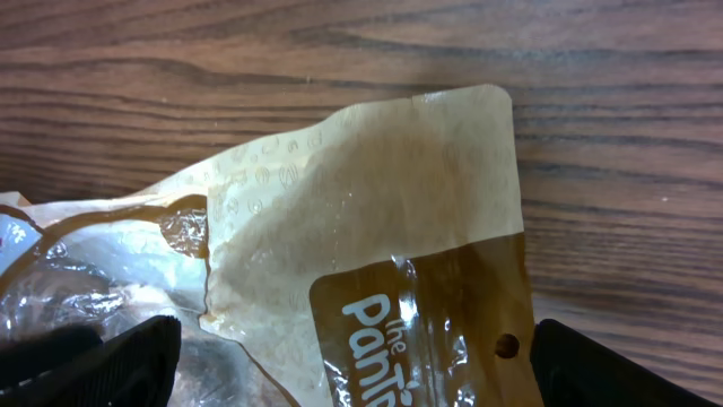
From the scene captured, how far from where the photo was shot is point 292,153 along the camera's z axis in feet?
0.403

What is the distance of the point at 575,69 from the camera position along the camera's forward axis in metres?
0.098

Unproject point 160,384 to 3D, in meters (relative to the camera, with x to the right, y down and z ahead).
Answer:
(-0.047, 0.044, 0.087)

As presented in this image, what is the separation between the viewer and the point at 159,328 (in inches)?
3.40

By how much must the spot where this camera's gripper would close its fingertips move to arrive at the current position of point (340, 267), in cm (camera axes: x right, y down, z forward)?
(-0.6, -1.4, 2.5)

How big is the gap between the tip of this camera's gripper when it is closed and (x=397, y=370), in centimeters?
3.7

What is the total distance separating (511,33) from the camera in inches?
3.96

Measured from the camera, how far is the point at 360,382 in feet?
0.407

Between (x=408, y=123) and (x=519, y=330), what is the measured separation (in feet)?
0.240

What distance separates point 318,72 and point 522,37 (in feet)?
0.199

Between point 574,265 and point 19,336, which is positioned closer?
point 574,265

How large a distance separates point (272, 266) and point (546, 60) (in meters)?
0.103

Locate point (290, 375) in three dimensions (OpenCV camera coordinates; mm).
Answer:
(-24, 63, 132)

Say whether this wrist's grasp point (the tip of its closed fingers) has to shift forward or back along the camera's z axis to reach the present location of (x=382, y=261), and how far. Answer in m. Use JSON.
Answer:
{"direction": "forward", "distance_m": 0.023}

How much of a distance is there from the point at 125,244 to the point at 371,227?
3.75 inches

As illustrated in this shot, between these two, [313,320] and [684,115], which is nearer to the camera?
[684,115]

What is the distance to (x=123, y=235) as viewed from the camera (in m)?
0.138

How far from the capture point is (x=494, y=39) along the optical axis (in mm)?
102

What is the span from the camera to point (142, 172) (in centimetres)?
14.4

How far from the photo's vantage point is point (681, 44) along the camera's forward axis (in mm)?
91

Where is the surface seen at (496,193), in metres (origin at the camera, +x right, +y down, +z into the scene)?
(0.041, -0.002, 0.110)

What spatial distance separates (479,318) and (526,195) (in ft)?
0.136

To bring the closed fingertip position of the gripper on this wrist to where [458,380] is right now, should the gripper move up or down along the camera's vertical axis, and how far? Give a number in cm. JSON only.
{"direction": "down", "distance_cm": 2.4}

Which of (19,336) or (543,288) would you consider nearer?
(543,288)
